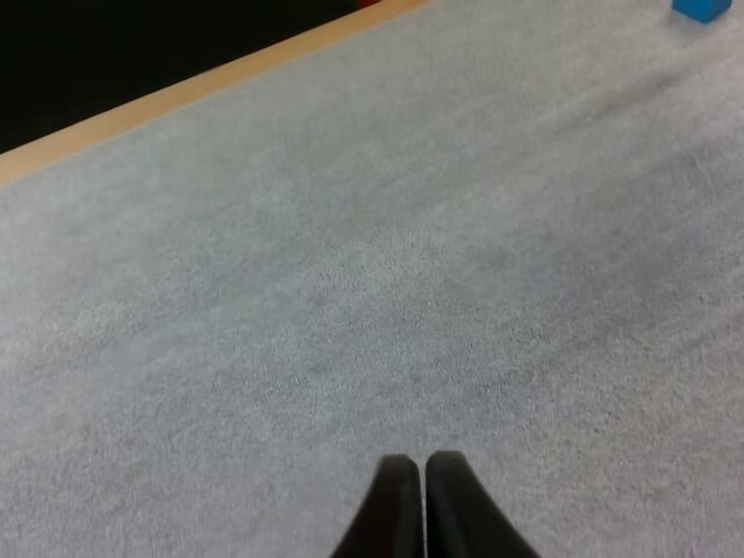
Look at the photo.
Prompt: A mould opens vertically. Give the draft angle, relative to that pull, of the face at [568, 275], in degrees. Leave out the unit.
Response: 90

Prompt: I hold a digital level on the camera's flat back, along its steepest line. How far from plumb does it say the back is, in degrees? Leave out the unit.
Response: 54

